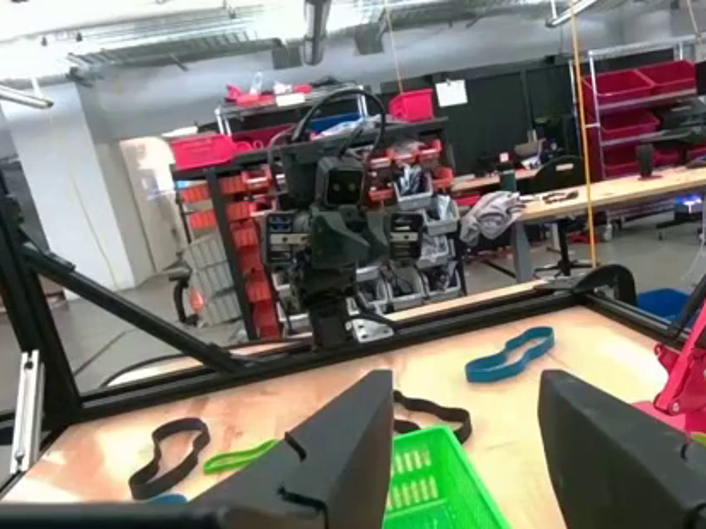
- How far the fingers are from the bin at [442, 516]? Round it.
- around 32 centimeters
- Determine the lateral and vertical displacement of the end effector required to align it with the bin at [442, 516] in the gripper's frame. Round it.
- right 1 centimeter / down 23 centimeters
